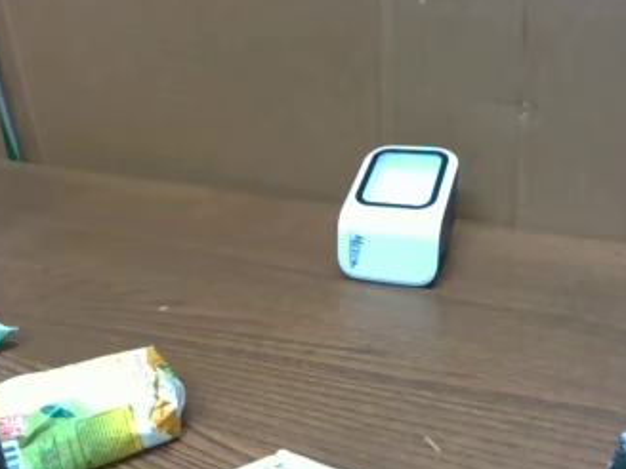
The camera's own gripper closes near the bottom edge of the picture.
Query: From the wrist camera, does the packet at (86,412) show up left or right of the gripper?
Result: Left
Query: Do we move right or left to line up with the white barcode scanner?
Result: Right
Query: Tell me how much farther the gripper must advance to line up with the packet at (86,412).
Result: 0.203 m
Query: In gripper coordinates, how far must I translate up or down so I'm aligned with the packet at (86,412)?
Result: 0.162 m down
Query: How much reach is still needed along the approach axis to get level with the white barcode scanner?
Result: 0.412 m
